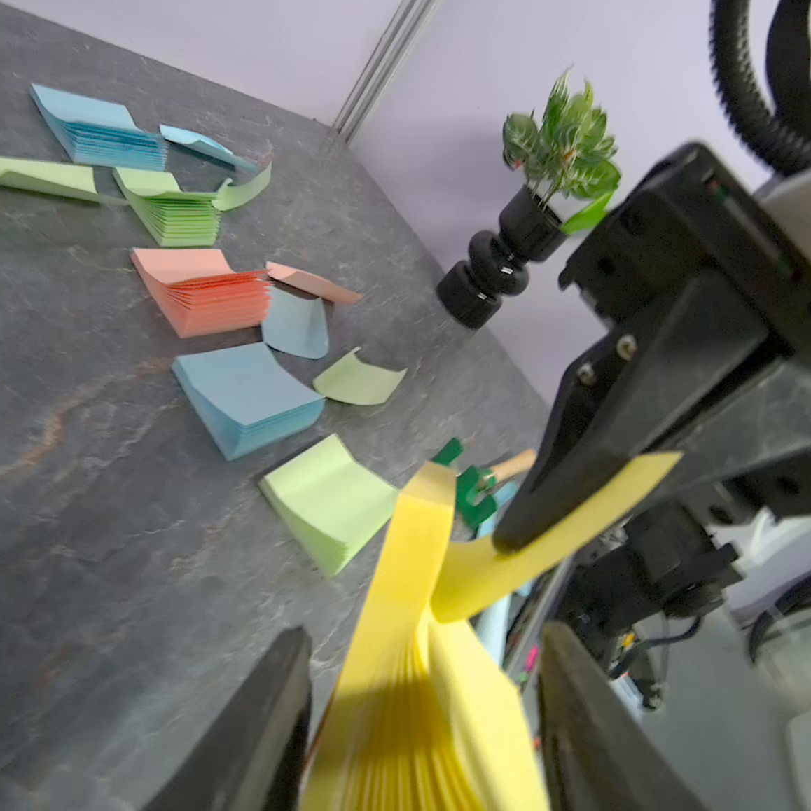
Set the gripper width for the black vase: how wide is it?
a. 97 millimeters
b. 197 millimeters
a
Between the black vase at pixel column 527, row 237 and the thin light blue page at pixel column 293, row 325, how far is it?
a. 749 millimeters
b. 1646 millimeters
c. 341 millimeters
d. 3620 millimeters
c
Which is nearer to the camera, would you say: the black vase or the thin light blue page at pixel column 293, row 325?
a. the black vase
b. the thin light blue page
b
